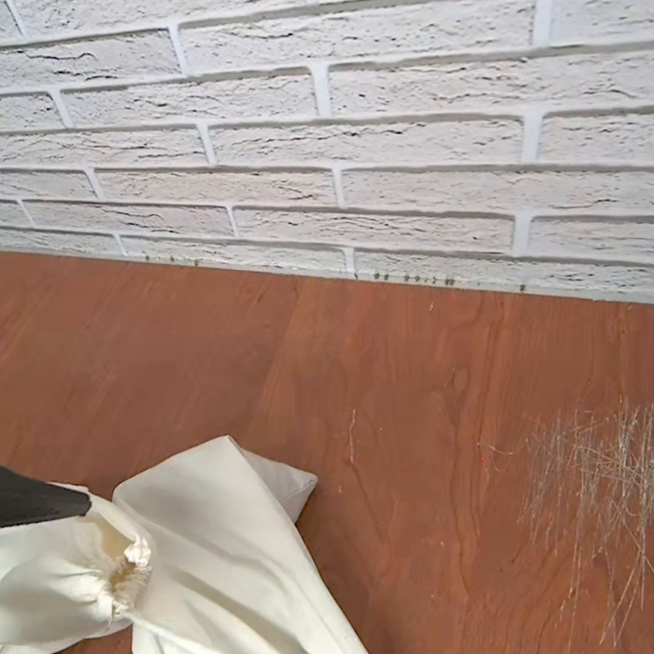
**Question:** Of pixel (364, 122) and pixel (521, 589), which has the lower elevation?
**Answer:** pixel (521, 589)

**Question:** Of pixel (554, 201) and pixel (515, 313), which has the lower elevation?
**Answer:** pixel (515, 313)

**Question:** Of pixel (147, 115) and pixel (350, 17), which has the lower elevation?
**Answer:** pixel (147, 115)

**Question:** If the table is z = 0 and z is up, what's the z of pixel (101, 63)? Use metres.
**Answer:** 0.230 meters

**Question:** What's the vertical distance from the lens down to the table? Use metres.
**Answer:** 0.439 meters

